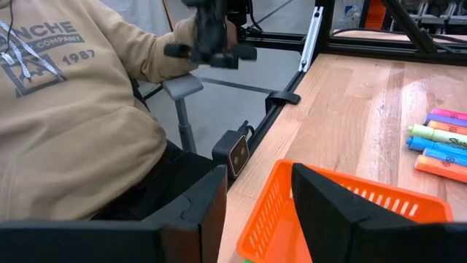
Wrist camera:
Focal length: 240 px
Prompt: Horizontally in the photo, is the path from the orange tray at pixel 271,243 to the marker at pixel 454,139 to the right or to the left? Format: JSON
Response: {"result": "right"}

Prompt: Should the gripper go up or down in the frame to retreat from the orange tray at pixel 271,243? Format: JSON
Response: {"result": "up"}

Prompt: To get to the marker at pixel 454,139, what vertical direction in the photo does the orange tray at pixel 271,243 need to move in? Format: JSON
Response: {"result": "up"}

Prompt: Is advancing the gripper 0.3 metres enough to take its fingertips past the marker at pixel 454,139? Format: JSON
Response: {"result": true}

